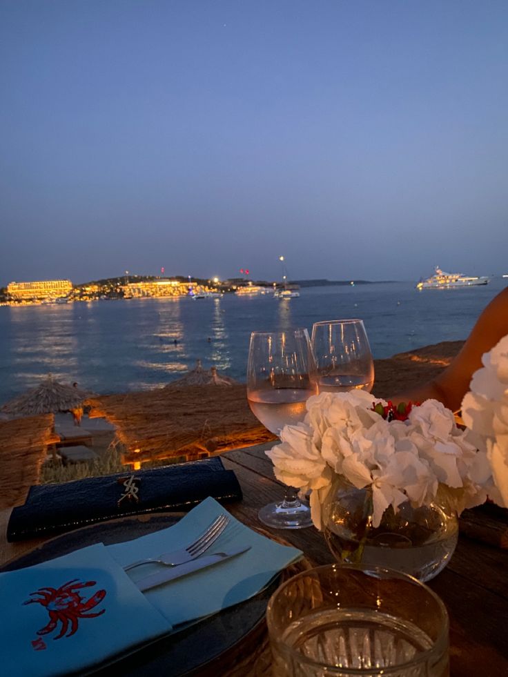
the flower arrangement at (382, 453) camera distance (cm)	58
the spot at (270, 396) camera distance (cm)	85
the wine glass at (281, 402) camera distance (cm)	84
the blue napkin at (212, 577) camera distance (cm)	63
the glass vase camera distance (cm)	63
